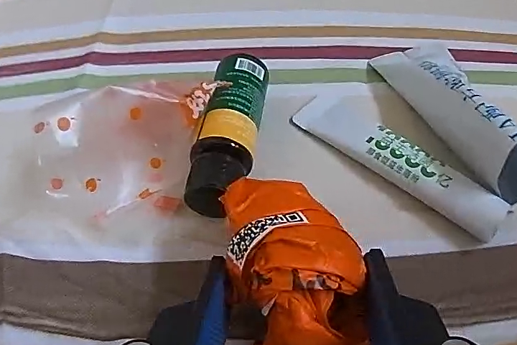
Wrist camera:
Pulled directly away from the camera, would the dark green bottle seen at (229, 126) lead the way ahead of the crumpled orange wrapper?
yes
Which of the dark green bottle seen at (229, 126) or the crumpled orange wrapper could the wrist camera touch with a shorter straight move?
the crumpled orange wrapper
